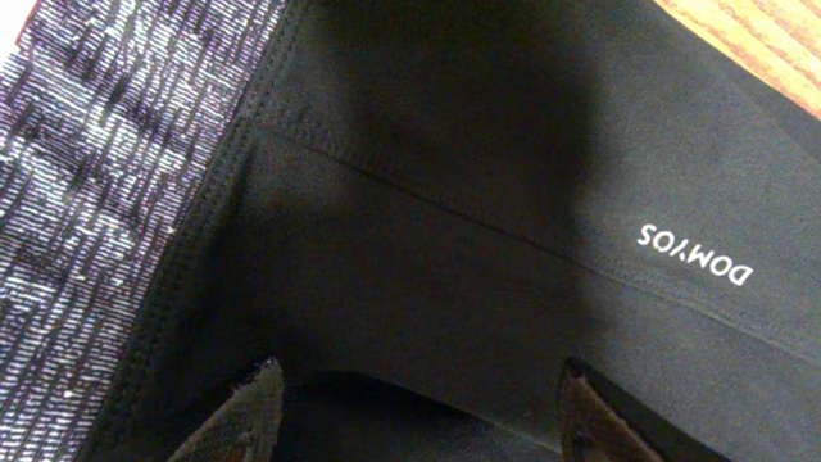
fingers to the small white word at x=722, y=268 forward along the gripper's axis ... 4.9 centimetres
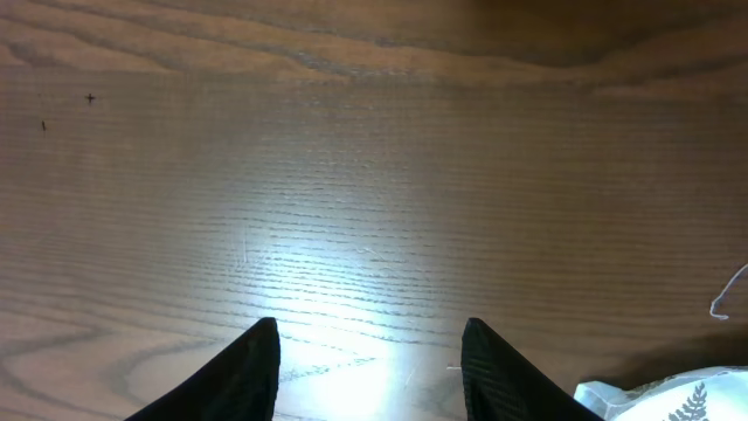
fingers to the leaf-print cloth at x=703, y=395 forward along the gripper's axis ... 9.0 centimetres
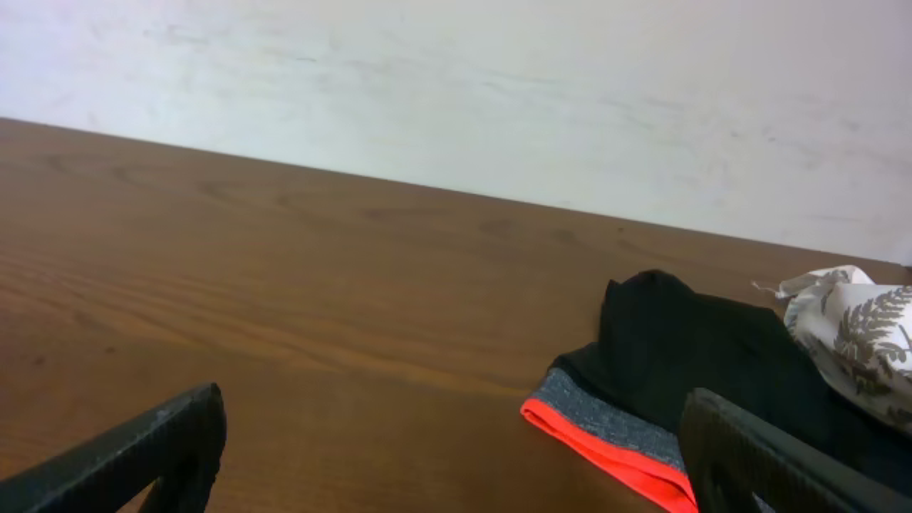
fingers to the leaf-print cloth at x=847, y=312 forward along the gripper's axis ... 19.8 centimetres
